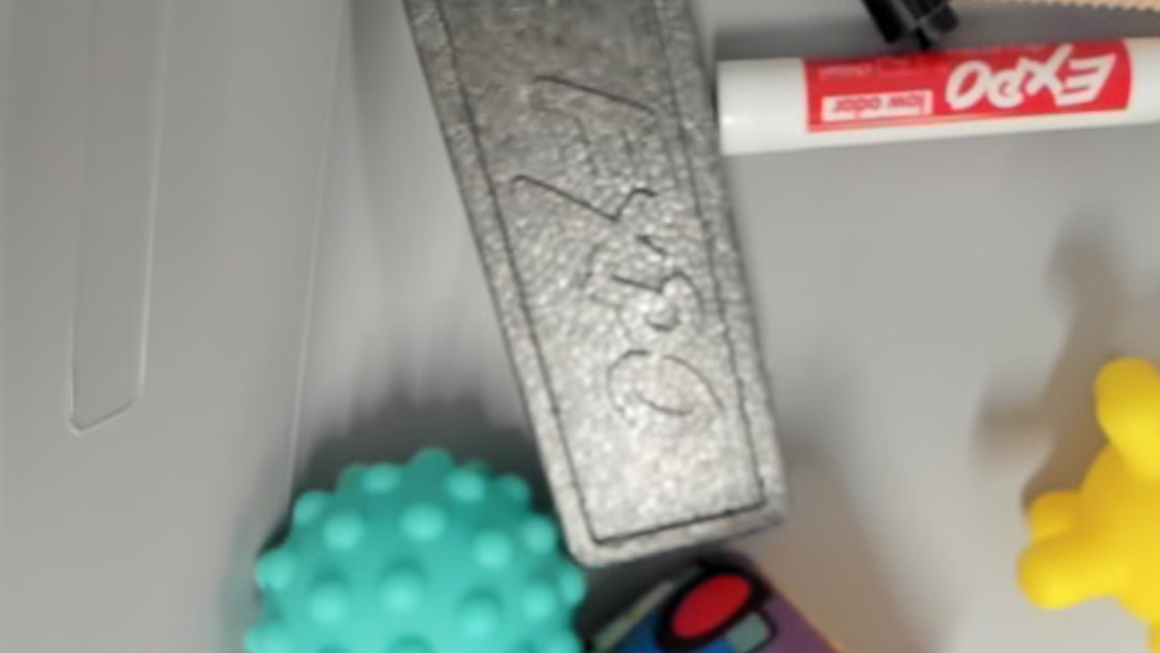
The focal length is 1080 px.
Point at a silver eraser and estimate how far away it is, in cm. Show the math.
Pixel: (561, 52)
Edges: (487, 268), (725, 207)
Apparent span = sqrt((725 - 487)^2 + (268 - 207)^2) = 246 px
Actual span: about 4.8 cm
Depth = focal length * actual span / apparent span = 1080 * 4.8 / 246 = 21.1 cm
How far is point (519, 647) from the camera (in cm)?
21.9
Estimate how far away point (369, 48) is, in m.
0.223
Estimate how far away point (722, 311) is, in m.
0.221
